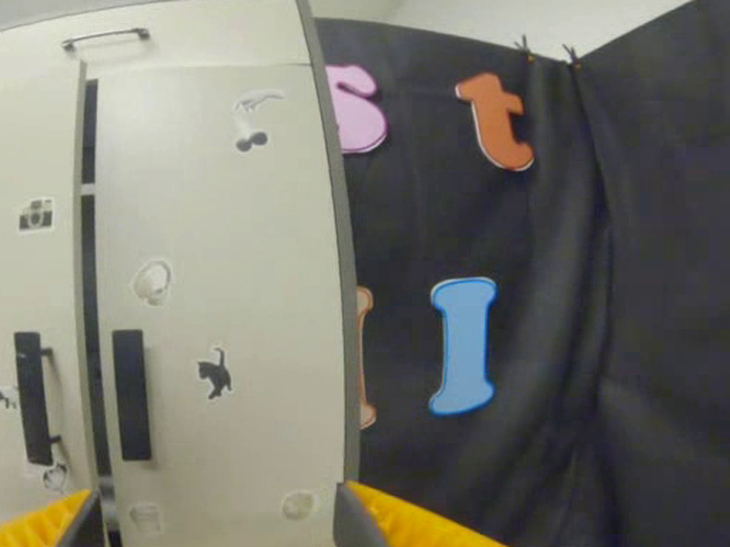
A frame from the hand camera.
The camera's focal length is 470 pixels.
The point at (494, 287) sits 101 centimeters from the camera.
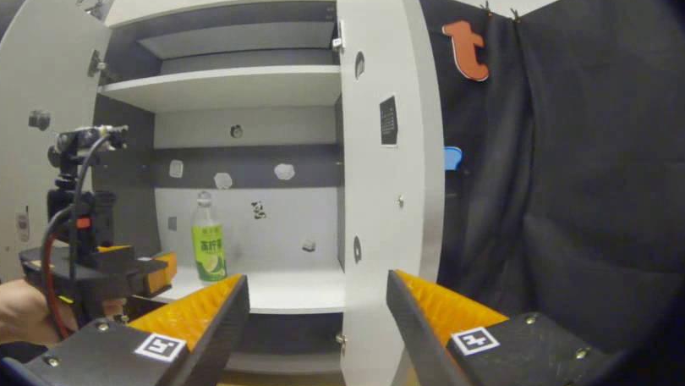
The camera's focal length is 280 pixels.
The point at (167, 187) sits 62 centimeters from the camera.
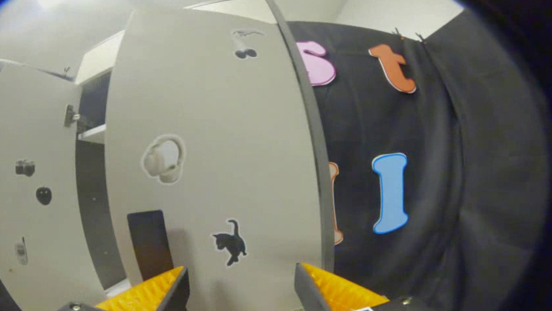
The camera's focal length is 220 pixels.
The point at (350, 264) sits 66 centimeters from the camera.
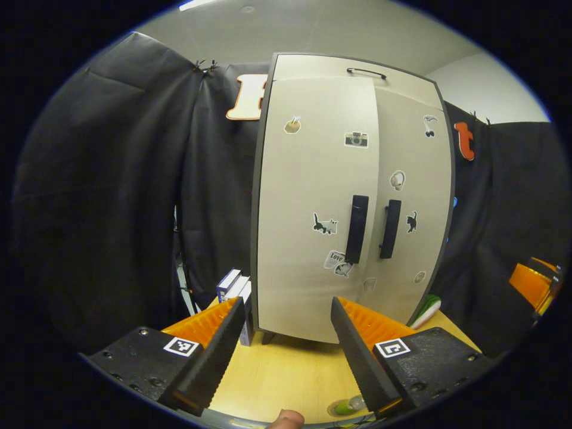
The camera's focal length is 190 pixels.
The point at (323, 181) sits 37 centimeters from the camera.
